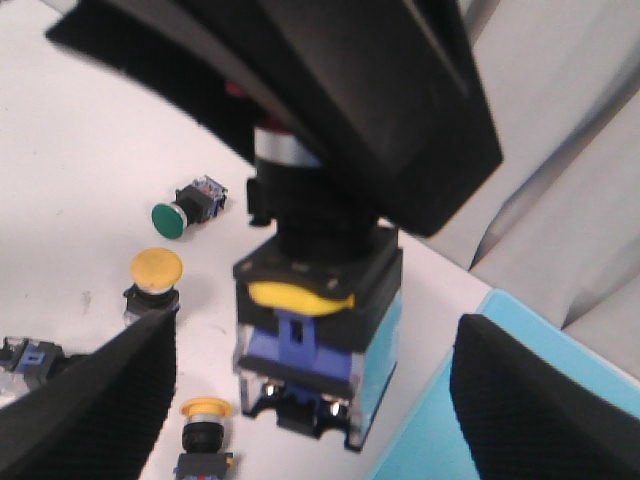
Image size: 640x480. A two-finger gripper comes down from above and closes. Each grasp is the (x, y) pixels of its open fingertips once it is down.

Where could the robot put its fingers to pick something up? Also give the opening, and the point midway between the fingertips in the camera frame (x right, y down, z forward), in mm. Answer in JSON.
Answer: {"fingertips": [[115, 285], [193, 289]], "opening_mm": 59, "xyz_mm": [-129, 47, 396]}

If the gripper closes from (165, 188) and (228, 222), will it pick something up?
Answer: Yes

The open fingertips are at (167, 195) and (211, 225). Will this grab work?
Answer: Yes

